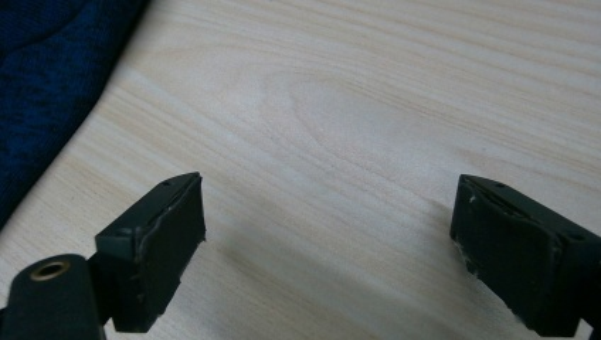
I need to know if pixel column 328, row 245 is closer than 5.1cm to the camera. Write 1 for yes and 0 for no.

0

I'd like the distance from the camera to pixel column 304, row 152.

12.3cm

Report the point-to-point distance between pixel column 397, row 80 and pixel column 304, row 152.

5.1cm

